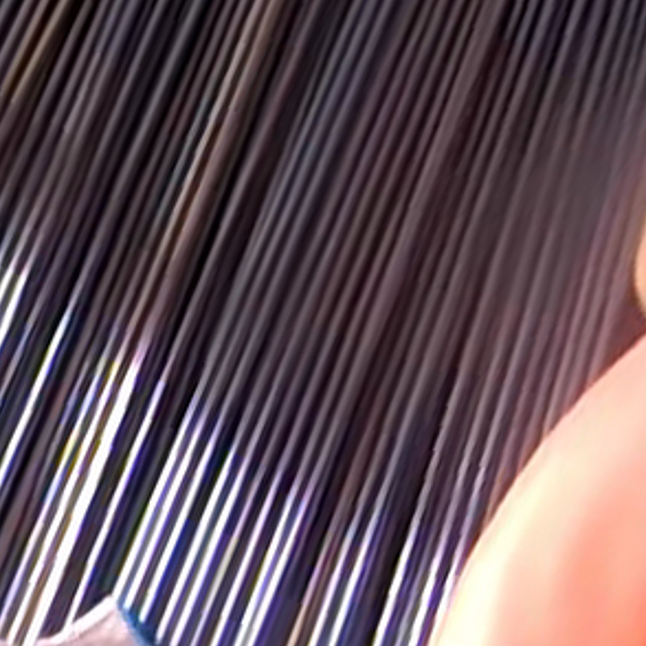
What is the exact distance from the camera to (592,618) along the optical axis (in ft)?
1.344

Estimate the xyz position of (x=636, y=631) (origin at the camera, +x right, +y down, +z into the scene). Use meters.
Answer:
(0.084, 0.083, 0.406)

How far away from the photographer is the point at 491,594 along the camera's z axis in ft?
1.421

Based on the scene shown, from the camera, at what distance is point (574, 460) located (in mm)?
442

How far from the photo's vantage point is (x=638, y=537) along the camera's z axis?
410 millimetres

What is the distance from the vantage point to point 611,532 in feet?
1.361

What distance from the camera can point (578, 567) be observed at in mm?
416

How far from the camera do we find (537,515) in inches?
17.30

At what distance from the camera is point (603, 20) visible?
1175 millimetres

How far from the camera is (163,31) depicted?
1.180 m
